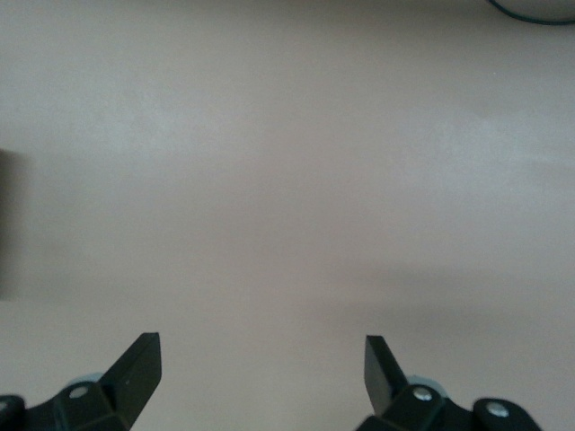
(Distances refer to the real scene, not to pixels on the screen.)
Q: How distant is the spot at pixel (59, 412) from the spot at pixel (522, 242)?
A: 26.4 inches.
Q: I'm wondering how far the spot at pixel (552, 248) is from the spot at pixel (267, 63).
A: 22.4 inches.
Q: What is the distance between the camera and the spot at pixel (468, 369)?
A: 23.4 inches.
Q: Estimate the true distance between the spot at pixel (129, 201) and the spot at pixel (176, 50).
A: 10.3 inches.
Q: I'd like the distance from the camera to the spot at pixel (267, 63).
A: 22.3 inches.
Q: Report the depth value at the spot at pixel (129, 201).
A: 23.0 inches.
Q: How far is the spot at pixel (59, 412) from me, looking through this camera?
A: 3.9 inches.
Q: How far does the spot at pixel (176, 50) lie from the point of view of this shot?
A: 22.2 inches.
